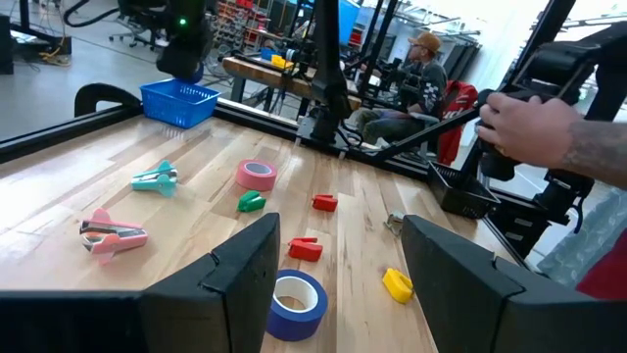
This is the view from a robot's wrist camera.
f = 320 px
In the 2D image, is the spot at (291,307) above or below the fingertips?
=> below
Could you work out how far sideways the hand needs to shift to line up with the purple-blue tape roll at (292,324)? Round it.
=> left 3 centimeters
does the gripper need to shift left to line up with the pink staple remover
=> yes
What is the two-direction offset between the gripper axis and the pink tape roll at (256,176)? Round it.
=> left 10 centimeters; down 11 centimeters
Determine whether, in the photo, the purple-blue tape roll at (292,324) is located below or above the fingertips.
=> below
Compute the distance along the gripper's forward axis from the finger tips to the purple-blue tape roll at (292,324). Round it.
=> 12 centimeters
